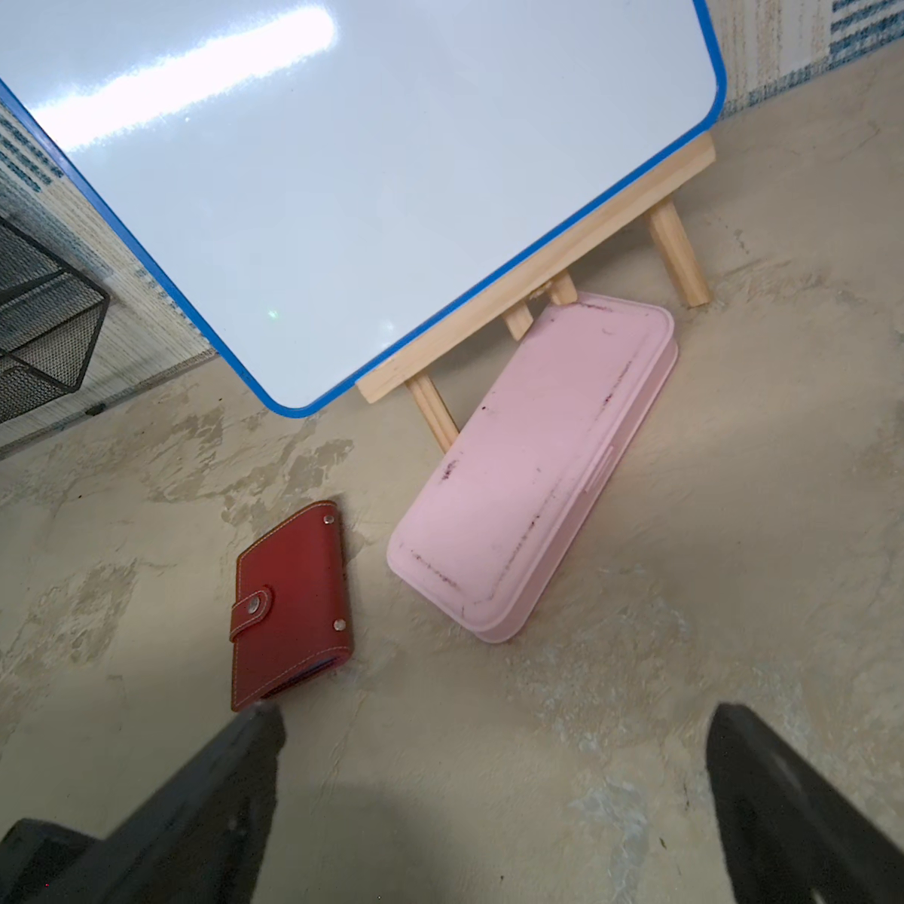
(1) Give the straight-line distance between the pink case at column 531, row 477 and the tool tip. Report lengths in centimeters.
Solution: 18.4 cm
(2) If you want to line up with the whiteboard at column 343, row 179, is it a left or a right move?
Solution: left
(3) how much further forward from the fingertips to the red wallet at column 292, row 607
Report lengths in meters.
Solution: 0.177 m
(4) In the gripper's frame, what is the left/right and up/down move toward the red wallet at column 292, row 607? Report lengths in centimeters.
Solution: left by 12.7 cm, then down by 13.5 cm
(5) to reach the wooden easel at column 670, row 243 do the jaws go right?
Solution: yep
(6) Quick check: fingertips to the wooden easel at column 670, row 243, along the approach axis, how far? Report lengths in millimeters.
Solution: 257 mm
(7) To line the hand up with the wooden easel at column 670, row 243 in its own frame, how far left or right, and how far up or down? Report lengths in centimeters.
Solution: right by 10.2 cm, then up by 5.4 cm
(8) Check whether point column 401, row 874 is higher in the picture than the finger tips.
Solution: nope
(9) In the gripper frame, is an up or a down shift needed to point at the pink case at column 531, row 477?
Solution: down
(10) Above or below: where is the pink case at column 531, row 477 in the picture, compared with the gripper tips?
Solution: above
